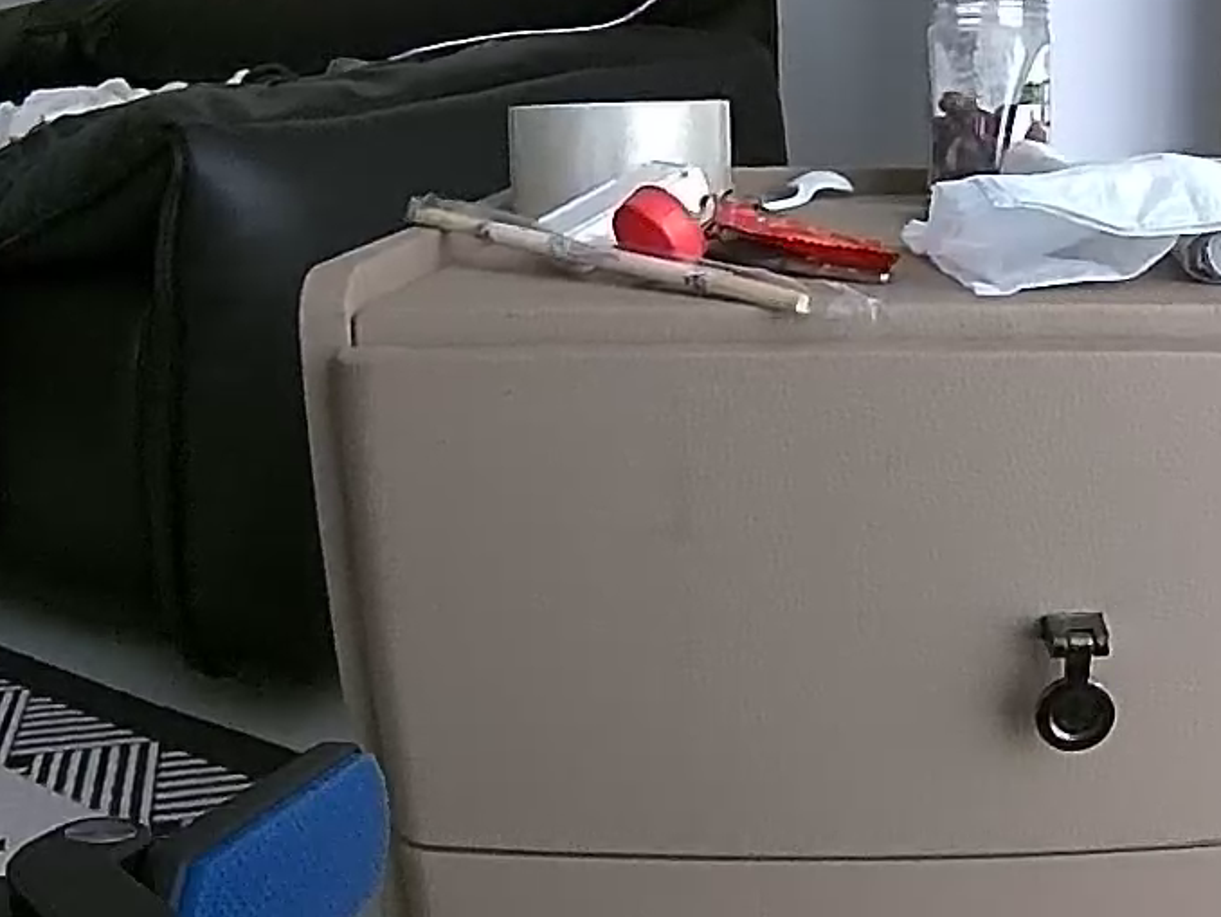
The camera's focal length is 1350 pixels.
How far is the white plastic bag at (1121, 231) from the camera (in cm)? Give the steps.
Physical size ≈ 3.3 cm
Edge pixels: (1113, 163), (1127, 277)
Apparent size = √((1127 − 1113)² + (277 − 163)²) = 115 px
Distance from the camera = focal length × physical size / apparent size = 1350 × 3.3 / 115 = 38.7 cm
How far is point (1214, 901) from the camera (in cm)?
38.7
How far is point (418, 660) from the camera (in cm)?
37.1
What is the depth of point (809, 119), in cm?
184.2
